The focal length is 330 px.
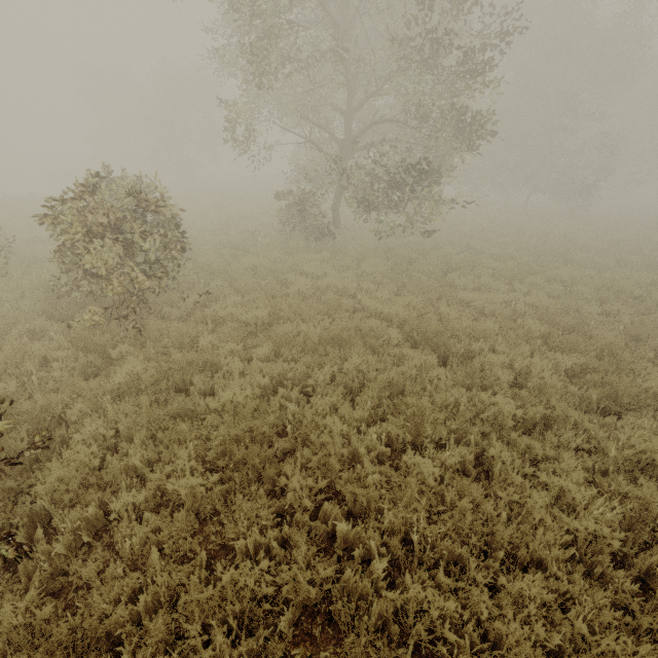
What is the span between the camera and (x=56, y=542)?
3152mm

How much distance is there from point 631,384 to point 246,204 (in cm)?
2389

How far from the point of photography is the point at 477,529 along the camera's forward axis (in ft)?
10.7

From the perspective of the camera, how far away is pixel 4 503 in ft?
11.4

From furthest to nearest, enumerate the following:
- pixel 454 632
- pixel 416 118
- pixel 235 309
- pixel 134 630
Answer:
pixel 416 118 → pixel 235 309 → pixel 454 632 → pixel 134 630

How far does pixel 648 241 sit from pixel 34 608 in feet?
84.8

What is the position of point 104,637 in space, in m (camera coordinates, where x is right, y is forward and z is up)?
(-1.84, 2.69, -2.52)

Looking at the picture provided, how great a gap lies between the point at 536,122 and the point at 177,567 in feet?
107

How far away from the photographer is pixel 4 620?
8.73 feet

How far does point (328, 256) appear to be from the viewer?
12.5 metres

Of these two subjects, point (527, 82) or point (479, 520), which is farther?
point (527, 82)

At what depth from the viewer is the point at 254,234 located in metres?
14.6

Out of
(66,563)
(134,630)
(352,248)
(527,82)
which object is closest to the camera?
(134,630)

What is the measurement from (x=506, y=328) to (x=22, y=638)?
8721 millimetres

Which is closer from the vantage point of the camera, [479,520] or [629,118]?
[479,520]

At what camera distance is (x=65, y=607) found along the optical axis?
299 centimetres

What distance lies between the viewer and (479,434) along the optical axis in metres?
4.63

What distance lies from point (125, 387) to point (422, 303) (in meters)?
7.11

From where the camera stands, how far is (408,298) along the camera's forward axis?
28.0 ft

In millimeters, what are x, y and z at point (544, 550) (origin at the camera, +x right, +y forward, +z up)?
(2149, 3283, -2211)
